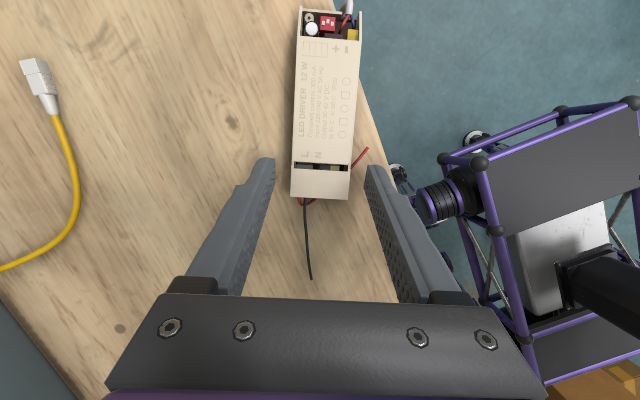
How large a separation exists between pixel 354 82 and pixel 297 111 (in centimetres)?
3.7

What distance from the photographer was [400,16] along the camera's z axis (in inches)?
38.24

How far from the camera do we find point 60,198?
18.7 cm

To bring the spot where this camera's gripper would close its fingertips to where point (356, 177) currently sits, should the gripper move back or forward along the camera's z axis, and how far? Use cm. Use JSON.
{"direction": "forward", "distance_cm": 2.3}

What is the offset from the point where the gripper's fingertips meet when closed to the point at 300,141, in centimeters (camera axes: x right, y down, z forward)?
(-1.2, -1.8, -0.9)

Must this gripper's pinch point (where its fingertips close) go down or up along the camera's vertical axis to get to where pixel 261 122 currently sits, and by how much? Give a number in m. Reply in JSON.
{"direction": "up", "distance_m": 0.036}

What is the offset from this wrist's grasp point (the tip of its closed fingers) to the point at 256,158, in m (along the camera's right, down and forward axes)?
(-0.046, -0.012, 0.018)

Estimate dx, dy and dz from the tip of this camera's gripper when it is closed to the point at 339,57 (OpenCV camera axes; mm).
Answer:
(11, -65, -17)

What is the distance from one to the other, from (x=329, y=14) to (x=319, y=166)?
0.09 m

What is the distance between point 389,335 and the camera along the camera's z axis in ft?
0.18

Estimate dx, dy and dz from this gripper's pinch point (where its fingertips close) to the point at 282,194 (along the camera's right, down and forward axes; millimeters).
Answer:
(-28, 13, 24)

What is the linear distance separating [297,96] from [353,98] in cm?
3.3

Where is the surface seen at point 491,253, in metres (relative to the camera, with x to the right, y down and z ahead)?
(0.395, 0.123, 0.601)

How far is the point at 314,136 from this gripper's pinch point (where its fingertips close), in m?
0.02

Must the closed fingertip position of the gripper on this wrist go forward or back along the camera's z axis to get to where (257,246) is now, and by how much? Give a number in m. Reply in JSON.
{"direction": "forward", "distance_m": 0.032}

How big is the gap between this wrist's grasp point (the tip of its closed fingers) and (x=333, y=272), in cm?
8.5

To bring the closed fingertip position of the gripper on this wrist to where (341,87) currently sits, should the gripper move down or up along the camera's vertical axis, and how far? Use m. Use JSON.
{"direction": "up", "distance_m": 0.049}

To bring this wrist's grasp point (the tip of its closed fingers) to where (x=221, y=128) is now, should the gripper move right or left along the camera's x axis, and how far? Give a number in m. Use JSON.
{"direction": "left", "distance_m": 0.068}

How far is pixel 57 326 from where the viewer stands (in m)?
0.21

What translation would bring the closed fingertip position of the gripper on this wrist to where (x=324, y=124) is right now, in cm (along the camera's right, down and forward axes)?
(0.2, -2.8, -1.0)
